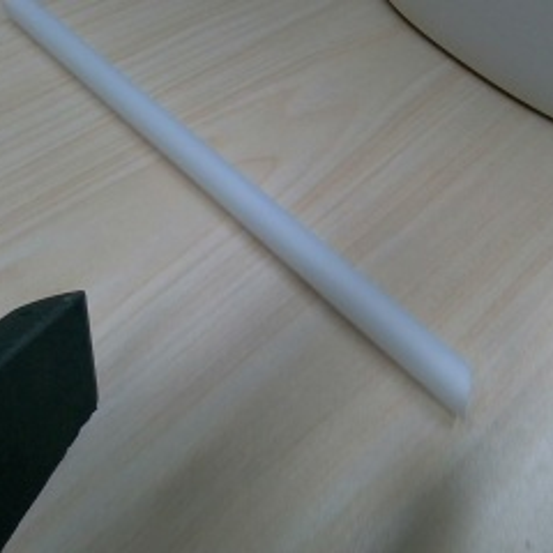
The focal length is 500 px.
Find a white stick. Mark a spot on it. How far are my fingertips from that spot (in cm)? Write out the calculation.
Where the fingertips would meet: pixel (330, 309), depth ≈ 11.4 cm
White stick: pixel (415, 349), depth ≈ 13.0 cm
Ahead = object depth − fingertip depth = 13.0 − 11.4 = 1.6 cm
Right of the fingertips ≈ 2.4 cm
Down from the fingertips ≈ 1.1 cm
Distance = √(ahead² + right² + down²) = √(1.6² + 2.4² + 1.1²) = 3.1 cm
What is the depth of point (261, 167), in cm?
17.1
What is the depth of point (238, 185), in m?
0.16
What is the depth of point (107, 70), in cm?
18.5
